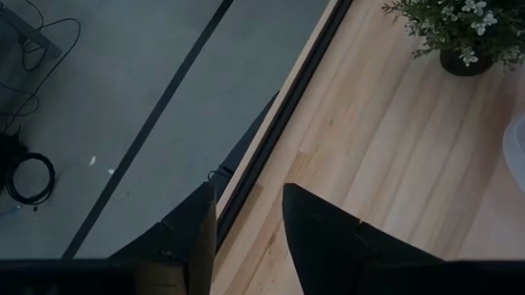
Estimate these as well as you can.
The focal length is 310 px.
To line up on the potted plant, the camera view shows the gripper should go up.
Ignoring sideways offset, the potted plant is ahead of the fingertips along the gripper's pointing direction by 254 millimeters.
